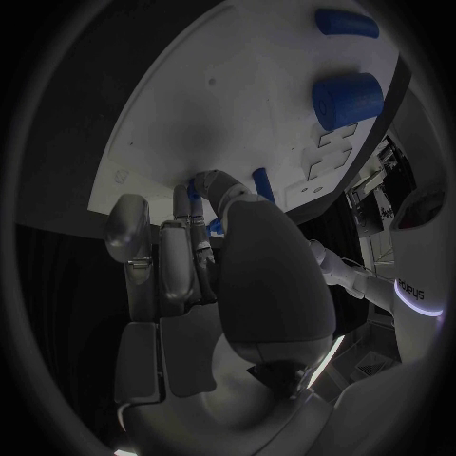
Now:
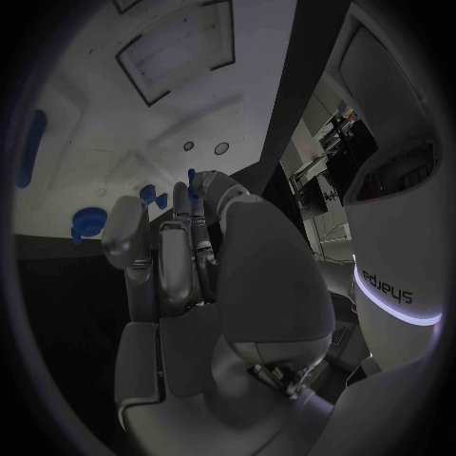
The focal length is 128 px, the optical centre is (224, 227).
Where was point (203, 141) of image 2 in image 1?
[311, 186]
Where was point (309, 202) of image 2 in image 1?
[365, 219]
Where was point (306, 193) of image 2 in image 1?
[363, 209]
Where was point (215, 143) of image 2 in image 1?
[315, 187]
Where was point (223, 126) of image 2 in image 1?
[323, 180]
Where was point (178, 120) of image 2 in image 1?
[305, 177]
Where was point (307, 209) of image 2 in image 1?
[363, 226]
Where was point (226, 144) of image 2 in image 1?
[320, 187]
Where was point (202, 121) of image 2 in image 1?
[316, 178]
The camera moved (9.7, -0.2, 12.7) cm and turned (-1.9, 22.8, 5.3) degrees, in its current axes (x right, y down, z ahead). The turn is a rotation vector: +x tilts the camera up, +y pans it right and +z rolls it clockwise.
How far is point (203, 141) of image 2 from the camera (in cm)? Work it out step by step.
In image 1: (311, 186)
Lens distortion: too large to triangulate
Depth ≈ 14.3 cm
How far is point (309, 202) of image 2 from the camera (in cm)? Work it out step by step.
In image 1: (365, 219)
Lens distortion: too large to triangulate
Depth ≈ 140.6 cm
